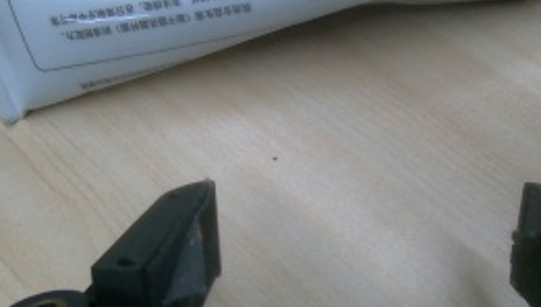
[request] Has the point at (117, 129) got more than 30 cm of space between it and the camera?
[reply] no
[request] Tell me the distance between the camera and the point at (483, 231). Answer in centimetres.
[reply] 12 cm.
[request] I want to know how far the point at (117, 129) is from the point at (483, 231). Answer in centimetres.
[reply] It comes to 11 cm.
